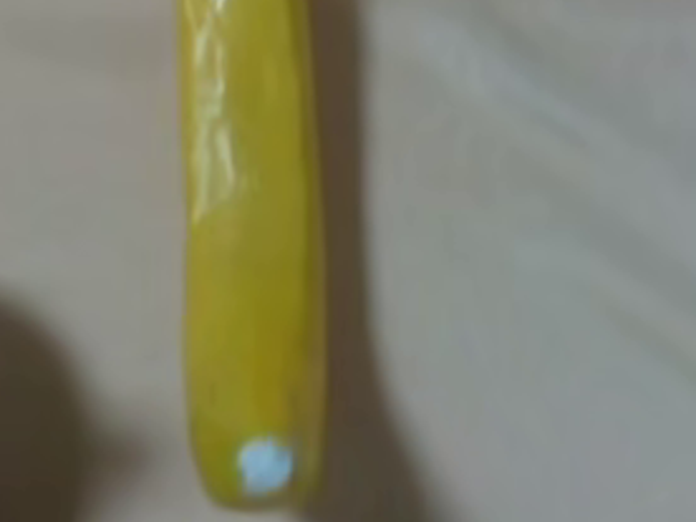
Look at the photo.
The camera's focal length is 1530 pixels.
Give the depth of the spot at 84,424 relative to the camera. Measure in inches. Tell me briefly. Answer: Maybe 16.3 inches.
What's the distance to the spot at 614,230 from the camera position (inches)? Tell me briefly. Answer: 17.0 inches.
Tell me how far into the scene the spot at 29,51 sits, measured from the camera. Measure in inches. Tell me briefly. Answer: 17.5 inches.
